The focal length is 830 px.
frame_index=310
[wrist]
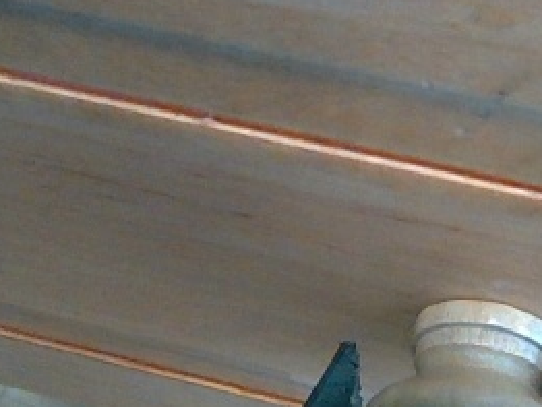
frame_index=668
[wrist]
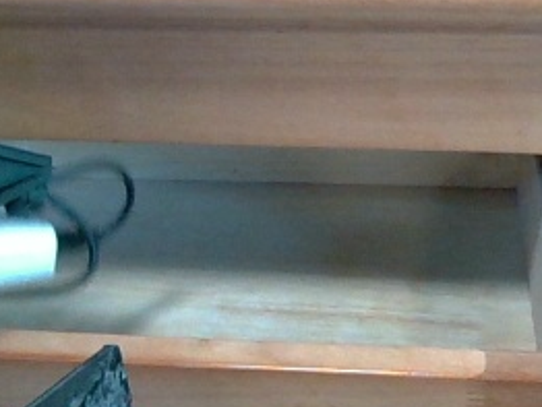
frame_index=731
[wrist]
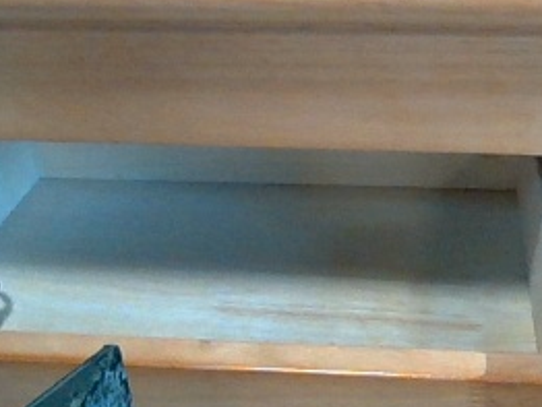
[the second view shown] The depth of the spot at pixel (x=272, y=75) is 0.372 m.
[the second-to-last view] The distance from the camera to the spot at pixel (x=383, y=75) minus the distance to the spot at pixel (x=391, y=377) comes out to 0.093 m.
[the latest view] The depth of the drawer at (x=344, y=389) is 0.276 m.
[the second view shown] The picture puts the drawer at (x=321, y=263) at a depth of 0.492 m.
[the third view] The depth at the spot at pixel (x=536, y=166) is 0.445 m.
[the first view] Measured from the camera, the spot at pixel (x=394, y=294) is 0.099 m away.
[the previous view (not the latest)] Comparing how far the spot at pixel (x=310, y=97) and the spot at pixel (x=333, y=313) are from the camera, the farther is the spot at pixel (x=333, y=313).
